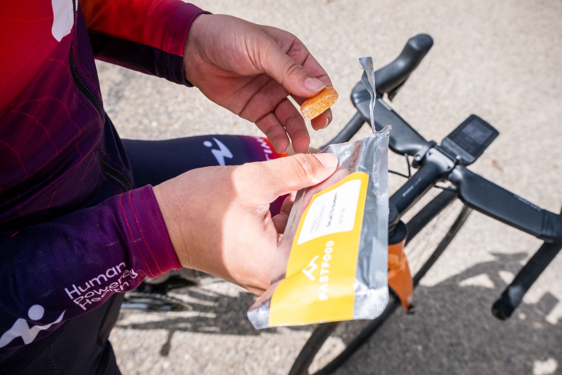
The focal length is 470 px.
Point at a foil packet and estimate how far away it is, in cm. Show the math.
Location: (335, 239)
Endpoints: (304, 322), (371, 59)
Size in pixels = √((371 − 304)² + (322 − 59)²) = 271 px
Physical size ≈ 20.2 cm
Distance = focal length × physical size ÷ size in pixels = 470 × 20.2 ÷ 271 = 35.0 cm
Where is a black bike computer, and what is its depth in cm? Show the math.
Location: (470, 139)
Endpoints: (451, 152), (490, 125)
Size in pixels = √((490 − 451)² + (152 − 125)²) = 47 px
Physical size ≈ 5.9 cm
Distance = focal length × physical size ÷ size in pixels = 470 × 5.9 ÷ 47 = 59.0 cm
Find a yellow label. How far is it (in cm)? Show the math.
Location: (323, 257)
Endpoints: (299, 324), (356, 172)
Size in pixels = √((356 − 299)² + (324 − 172)²) = 162 px
Physical size ≈ 11.8 cm
Distance = focal length × physical size ÷ size in pixels = 470 × 11.8 ÷ 162 = 34.2 cm
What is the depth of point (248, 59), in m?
0.50
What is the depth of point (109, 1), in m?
0.50
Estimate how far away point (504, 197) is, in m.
0.52
